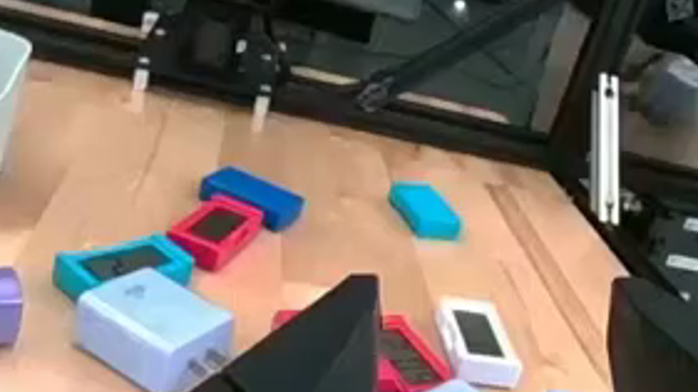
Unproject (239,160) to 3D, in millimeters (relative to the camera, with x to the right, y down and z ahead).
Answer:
(-83, -29, 631)

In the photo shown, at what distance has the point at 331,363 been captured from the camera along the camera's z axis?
0.257ft

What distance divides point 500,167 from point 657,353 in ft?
2.36

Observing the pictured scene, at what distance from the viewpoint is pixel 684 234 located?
0.84 metres

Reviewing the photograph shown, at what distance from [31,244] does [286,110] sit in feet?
1.15

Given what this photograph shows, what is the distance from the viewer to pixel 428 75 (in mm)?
759

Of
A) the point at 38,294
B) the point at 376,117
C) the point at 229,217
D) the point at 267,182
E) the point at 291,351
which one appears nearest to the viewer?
the point at 291,351

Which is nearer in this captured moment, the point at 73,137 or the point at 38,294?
the point at 38,294

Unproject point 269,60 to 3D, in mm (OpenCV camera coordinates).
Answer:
(-73, -127, 757)

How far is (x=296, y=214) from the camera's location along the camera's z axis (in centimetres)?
55.1

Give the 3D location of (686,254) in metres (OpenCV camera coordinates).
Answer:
(0.367, 0.063, 0.846)

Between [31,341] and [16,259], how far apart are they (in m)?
0.07

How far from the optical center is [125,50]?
761mm

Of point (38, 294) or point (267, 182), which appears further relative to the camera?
point (267, 182)

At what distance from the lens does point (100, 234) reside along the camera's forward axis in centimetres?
47.6

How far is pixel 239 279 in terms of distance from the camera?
472 mm

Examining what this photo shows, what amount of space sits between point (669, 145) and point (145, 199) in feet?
2.06

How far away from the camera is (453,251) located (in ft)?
1.90

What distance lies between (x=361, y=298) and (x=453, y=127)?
71.2cm

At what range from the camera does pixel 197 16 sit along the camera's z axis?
719mm

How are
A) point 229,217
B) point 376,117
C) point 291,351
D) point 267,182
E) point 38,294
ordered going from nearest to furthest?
point 291,351 → point 38,294 → point 229,217 → point 267,182 → point 376,117

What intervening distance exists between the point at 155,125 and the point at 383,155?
0.20 metres

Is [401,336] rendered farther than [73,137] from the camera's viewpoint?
No
